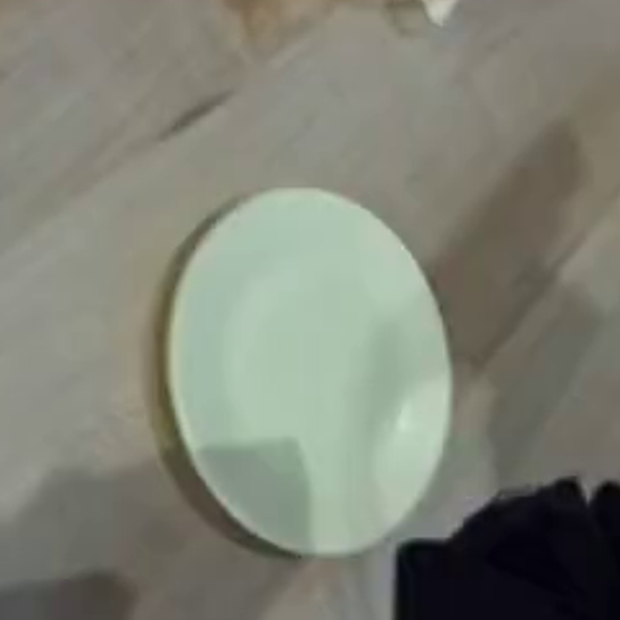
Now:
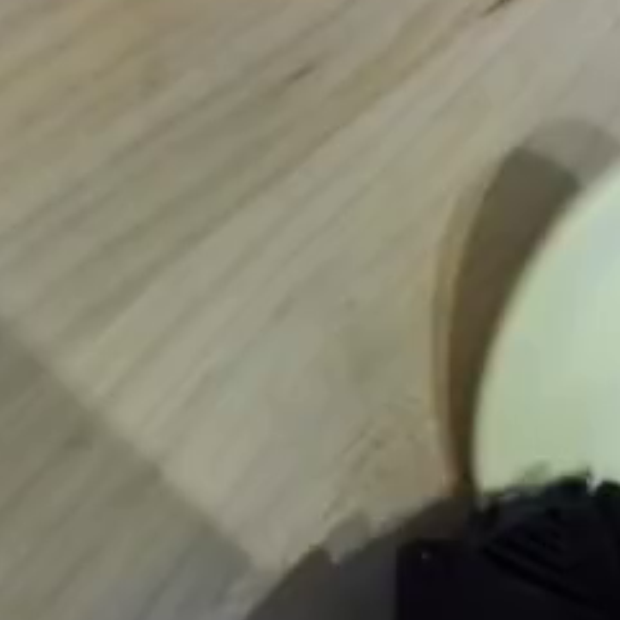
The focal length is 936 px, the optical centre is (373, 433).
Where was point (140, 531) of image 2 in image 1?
out of view
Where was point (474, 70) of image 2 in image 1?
[153, 178]
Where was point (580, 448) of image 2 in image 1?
[225, 424]
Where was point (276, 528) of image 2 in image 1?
out of view
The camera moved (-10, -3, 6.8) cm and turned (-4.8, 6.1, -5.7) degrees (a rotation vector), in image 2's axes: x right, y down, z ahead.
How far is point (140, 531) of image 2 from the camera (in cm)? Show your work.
In image 1: out of view, so can't triangulate
Depth ≈ 13.0 cm
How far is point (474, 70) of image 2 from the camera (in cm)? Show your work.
In image 1: (153, 178)
Lens distortion: small
With the camera's turn undone = (153, 178) rotated by (4.8, -6.1, 5.7) degrees = (69, 55)
Shift in x = 69 - 474 = -405 px
Pixels from centre = 69 - 373 = -304 px
Depth = (focal length × move right - pixels from centre × move ahead) / shift = (936 × (-10) - (-304) × 6.8) / (-405) = (-9360 - (-2067.2)) / (-405) = -7292.8 / (-405) = 18.0 cm
